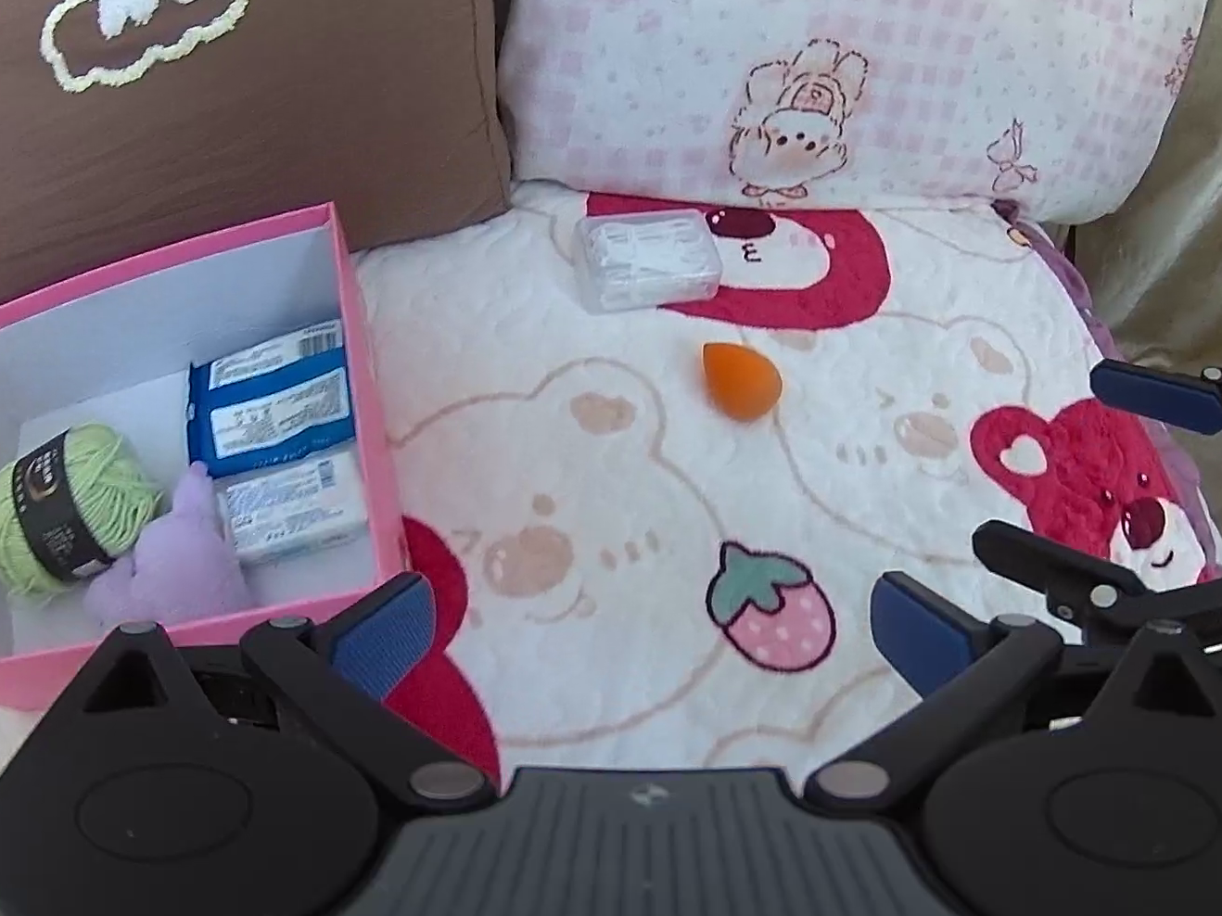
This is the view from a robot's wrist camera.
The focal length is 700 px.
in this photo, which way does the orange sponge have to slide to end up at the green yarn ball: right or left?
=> Left
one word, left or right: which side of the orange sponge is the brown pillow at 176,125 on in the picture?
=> Left
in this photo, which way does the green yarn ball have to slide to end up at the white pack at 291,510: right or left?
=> Right
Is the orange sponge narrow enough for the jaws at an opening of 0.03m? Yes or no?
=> No
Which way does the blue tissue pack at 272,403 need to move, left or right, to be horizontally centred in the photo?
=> Right
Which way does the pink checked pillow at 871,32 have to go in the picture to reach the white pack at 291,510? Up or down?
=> Down
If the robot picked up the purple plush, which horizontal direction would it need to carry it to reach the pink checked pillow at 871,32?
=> Right
